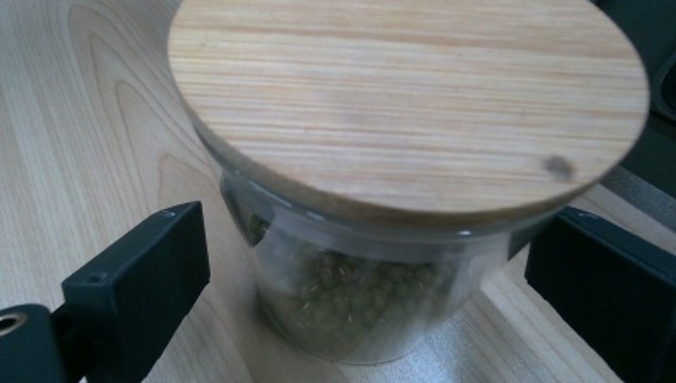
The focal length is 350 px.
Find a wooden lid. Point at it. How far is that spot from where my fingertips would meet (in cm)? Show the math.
Where the fingertips would meet: pixel (364, 211), depth ≈ 11.2 cm
Wooden lid: pixel (436, 112), depth ≈ 5.2 cm
Forward = object depth − fingertip depth = 5.2 − 11.2 = -6.0 cm
Right of the fingertips ≈ 0.6 cm
Down from the fingertips ≈ -1.8 cm
Distance = √(forward² + right² + down²) = √((-6.0)² + 0.6² + (-1.8)²) = 6.3 cm
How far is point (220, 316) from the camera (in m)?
0.113
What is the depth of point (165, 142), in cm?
15.8
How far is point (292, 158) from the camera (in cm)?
4.6
